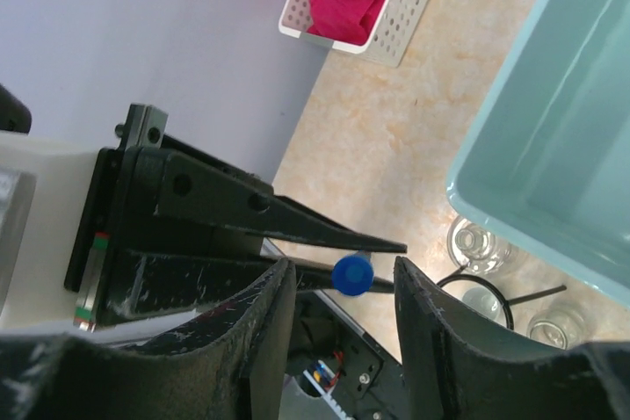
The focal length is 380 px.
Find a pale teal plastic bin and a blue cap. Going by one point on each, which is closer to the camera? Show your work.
Pale teal plastic bin: at (589, 173), depth ≈ 39.0 cm
Blue cap: at (353, 268), depth ≈ 11.9 cm
Comparison: 11.9 < 39.0
Closer to the camera: blue cap
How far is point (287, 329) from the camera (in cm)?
11.9
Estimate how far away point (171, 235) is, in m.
0.142
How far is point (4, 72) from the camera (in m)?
0.433
